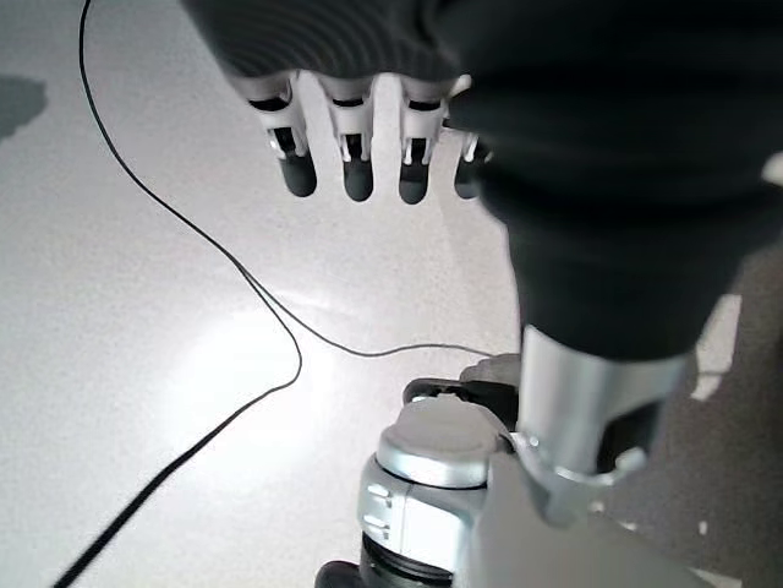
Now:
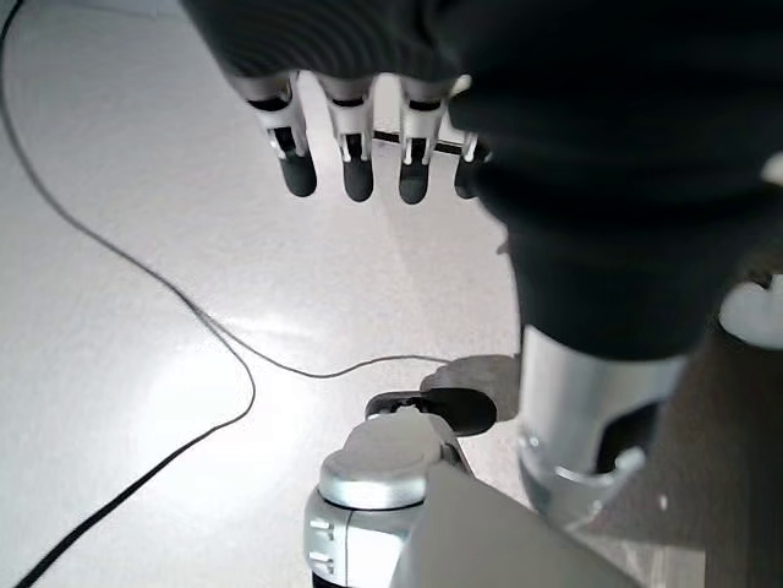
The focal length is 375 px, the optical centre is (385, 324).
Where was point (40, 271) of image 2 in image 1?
[113, 232]
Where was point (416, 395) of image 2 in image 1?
[456, 384]
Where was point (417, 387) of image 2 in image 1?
[457, 377]
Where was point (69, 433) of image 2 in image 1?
[129, 383]
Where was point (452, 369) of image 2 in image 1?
[494, 363]
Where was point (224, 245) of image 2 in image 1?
[281, 221]
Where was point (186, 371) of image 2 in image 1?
[238, 338]
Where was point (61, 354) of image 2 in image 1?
[127, 311]
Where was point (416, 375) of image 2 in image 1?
[457, 364]
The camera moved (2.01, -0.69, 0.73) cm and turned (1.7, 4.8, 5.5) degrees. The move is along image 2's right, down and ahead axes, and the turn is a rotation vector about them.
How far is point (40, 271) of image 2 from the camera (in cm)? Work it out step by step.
Same point in image 1: (113, 232)
Lens distortion: too large to triangulate
Depth by eye ≈ 66.1 cm
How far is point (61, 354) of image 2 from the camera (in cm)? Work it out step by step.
Same point in image 1: (127, 311)
Lens distortion: too large to triangulate
Depth by eye ≈ 62.1 cm
